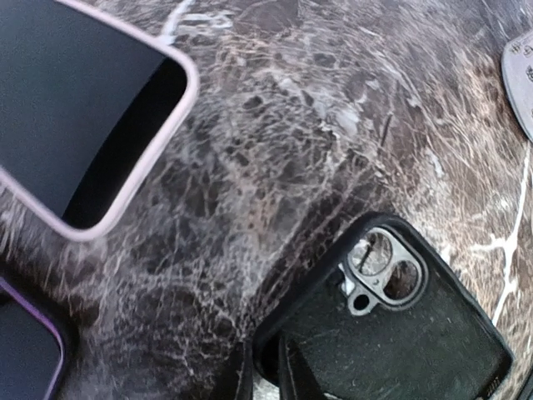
[request] Tell me the sideways offset of the black phone at (37, 332) relative to the end effector. I need it in metres.
[reply] left 0.084
[request] What's the range from the camera to the black phone at (37, 332) in metres?
[reply] 0.075
